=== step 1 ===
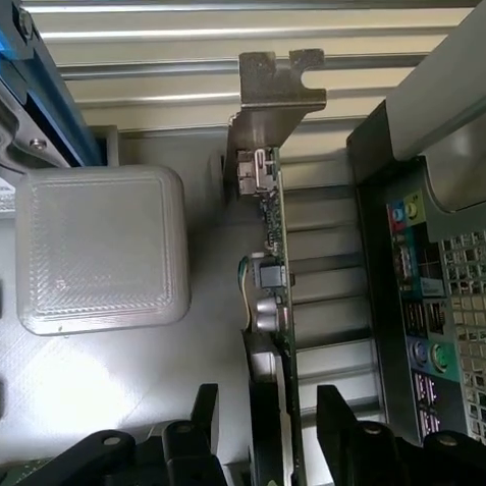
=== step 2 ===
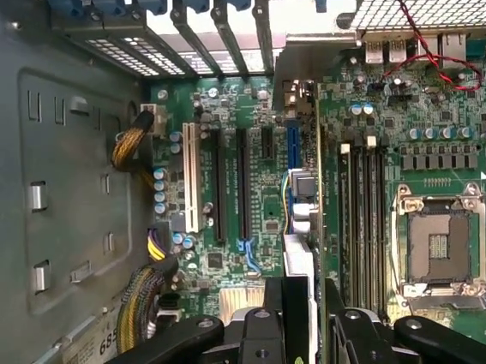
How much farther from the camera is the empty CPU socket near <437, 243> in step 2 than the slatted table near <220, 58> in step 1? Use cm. 4.0 centimetres
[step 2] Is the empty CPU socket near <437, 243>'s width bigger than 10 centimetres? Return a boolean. False
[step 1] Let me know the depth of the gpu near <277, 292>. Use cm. 13.1 centimetres
